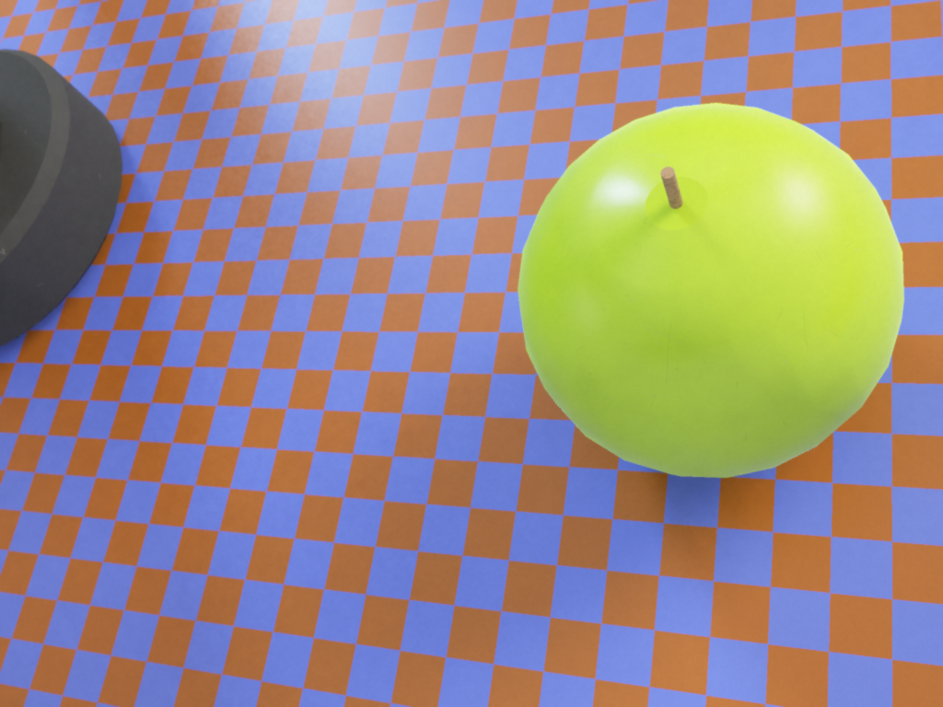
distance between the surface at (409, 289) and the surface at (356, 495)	6 cm.
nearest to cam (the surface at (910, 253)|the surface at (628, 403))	The surface at (628, 403).
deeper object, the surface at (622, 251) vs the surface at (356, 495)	The surface at (356, 495).
